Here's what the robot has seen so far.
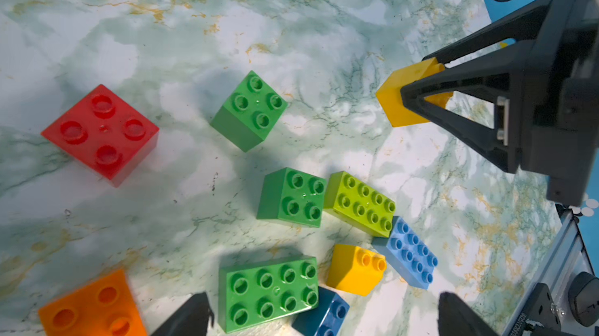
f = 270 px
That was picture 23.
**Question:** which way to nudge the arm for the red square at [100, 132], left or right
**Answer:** left

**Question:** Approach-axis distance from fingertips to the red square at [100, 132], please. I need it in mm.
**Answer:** about 56 mm

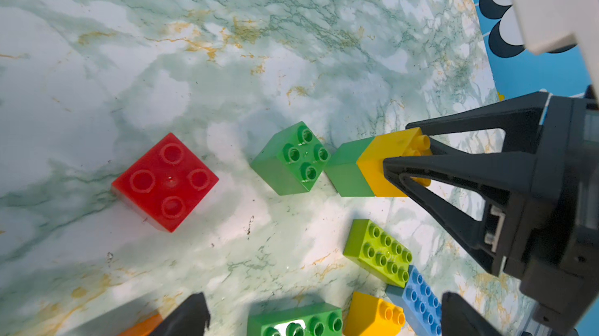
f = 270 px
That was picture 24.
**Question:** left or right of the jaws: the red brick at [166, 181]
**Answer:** left

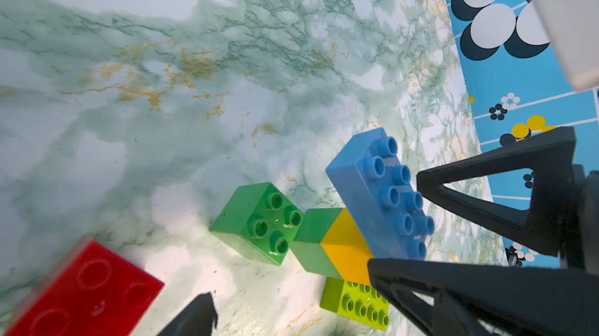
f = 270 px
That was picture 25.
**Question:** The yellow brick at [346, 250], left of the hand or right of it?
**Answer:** right

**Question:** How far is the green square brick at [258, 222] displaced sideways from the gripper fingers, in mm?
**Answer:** left: 31 mm

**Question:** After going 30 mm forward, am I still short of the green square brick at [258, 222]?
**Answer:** yes

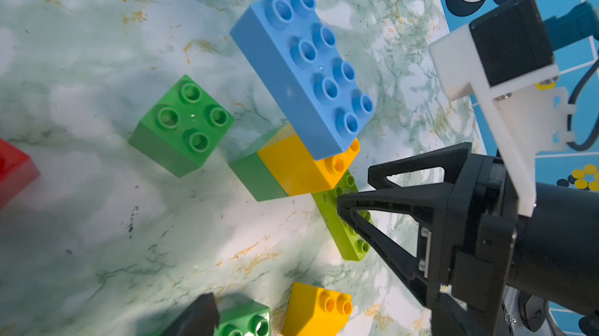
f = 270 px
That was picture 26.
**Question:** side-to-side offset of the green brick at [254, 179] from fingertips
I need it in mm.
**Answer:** left: 40 mm

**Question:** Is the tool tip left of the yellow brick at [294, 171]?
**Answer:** no

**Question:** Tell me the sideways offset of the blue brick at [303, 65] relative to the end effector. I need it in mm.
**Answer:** left: 5 mm

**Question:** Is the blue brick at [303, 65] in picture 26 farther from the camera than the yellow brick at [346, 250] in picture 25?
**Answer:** no

